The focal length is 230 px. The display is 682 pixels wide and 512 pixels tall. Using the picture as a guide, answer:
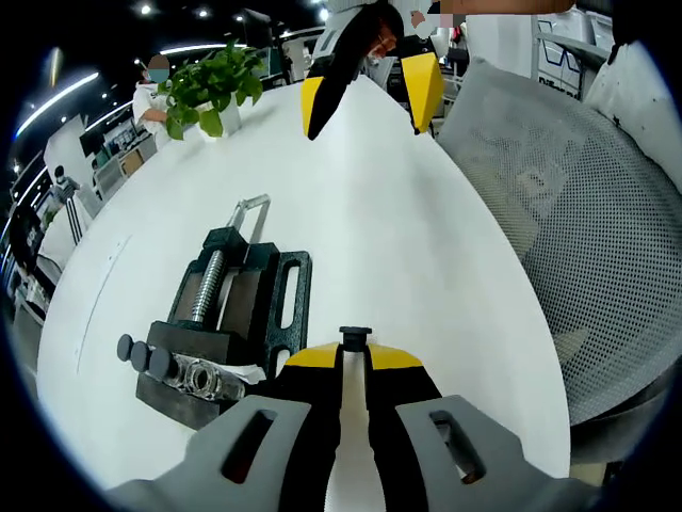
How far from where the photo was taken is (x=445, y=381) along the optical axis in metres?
0.112

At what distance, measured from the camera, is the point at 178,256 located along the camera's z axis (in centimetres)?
21.7

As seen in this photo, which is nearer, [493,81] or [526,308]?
[526,308]

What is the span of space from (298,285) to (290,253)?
0.034 m

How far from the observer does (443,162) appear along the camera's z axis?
0.926 ft

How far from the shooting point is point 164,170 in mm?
493

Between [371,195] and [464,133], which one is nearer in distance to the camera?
[371,195]

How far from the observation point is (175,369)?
3.04 inches

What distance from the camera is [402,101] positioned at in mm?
2301

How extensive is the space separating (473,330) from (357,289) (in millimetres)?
90

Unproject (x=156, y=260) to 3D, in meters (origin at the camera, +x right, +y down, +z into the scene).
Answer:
(-0.257, 0.016, 0.218)

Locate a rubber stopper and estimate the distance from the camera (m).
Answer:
(356, 335), 0.128 m

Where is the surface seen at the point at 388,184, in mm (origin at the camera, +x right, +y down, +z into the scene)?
(46, -76, 255)

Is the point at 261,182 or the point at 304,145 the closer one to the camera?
the point at 261,182

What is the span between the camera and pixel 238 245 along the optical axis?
16.6 centimetres

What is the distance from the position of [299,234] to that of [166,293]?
16.5 cm

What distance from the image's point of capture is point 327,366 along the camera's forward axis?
8.5 centimetres

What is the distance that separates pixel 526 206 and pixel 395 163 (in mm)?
178
